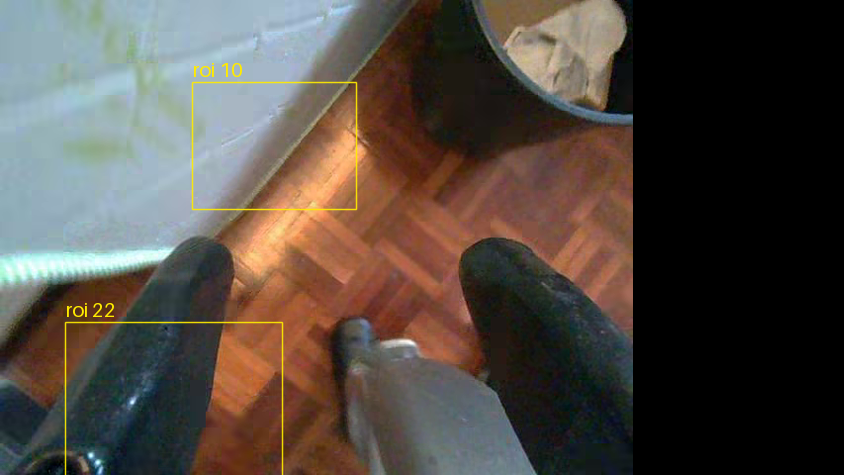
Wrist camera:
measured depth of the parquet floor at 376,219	64 centimetres
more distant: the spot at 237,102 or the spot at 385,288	The spot at 385,288
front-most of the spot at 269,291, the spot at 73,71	The spot at 73,71
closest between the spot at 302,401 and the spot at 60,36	The spot at 60,36
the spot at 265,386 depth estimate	62 centimetres
